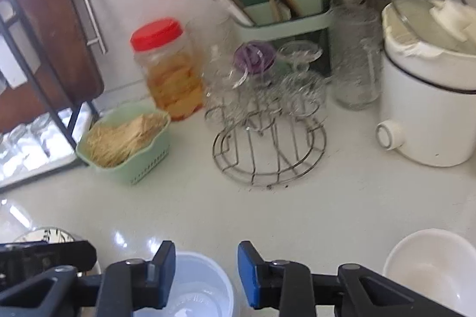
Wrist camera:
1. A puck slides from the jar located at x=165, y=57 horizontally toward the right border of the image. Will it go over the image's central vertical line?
yes
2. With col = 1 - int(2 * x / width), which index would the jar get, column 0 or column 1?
column 1
